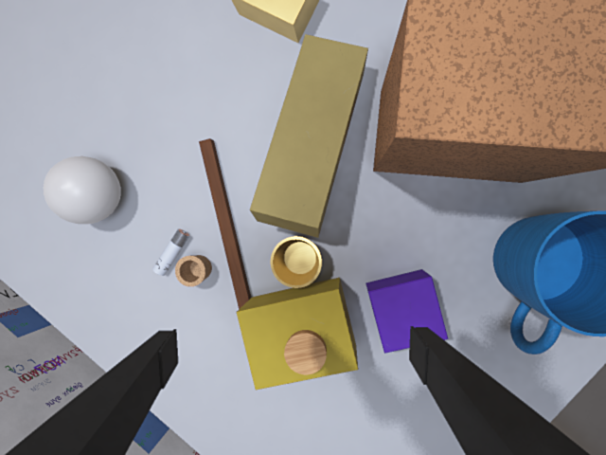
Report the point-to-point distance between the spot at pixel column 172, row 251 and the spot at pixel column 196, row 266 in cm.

2.9

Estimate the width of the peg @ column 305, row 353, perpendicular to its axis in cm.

3.5

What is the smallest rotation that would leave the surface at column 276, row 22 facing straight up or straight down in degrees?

89

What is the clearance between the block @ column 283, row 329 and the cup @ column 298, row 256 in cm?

0.4

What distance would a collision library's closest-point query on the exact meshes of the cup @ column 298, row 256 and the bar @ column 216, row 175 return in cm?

3.8

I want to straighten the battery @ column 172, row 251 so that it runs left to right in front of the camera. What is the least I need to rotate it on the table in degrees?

56

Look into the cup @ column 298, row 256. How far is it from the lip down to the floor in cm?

3.5

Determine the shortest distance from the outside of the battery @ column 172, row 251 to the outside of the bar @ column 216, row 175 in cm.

3.4

